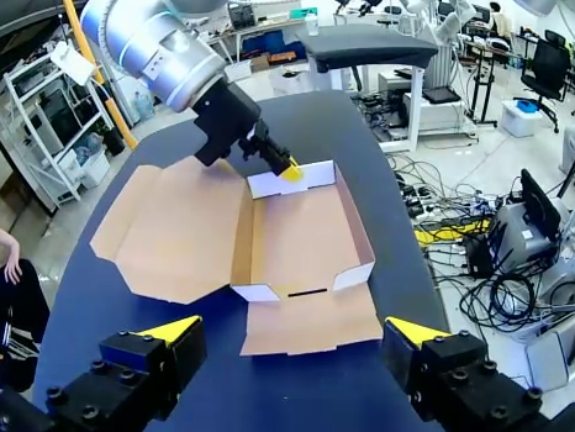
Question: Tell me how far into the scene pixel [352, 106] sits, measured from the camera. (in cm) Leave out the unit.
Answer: 59.1

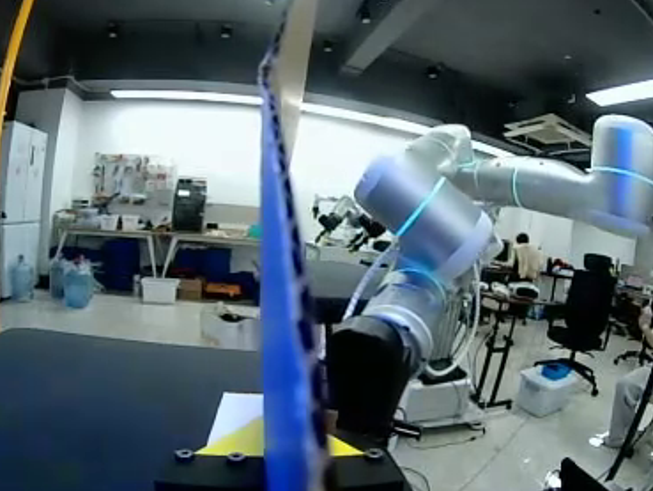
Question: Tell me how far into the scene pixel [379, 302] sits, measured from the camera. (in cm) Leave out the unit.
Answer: 42.9

